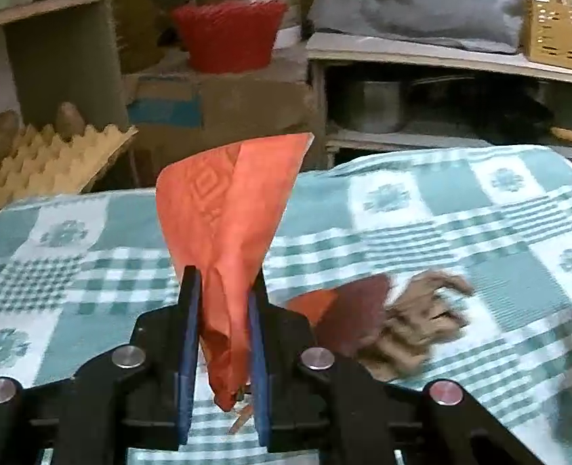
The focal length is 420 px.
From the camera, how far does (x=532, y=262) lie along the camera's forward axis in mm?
322

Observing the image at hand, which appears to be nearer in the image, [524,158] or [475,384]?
[475,384]

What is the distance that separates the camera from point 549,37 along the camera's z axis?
66.1 cm

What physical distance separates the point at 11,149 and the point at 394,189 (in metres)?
0.645

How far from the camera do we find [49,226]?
1.220 ft

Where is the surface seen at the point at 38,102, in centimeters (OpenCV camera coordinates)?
(-50.1, -25.9, 71.6)

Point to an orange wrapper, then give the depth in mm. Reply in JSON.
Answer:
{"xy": [228, 218], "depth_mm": 131}

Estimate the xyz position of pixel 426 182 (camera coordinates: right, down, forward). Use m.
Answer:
(0.152, -0.049, 0.430)

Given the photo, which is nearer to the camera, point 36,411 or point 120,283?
point 36,411

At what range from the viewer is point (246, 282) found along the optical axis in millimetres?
124

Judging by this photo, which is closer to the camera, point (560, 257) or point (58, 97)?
point (560, 257)

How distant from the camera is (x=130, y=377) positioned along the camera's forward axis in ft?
0.234

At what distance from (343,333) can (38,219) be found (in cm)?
32.8

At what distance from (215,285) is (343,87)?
833 millimetres

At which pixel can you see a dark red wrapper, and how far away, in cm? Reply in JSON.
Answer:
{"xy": [357, 306], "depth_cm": 24.3}

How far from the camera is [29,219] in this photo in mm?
377

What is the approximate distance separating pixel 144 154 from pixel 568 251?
0.720 meters

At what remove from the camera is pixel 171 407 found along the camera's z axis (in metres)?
0.069

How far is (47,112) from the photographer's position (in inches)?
28.62

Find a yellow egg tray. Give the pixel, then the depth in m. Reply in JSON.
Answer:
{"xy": [45, 165], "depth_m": 0.595}
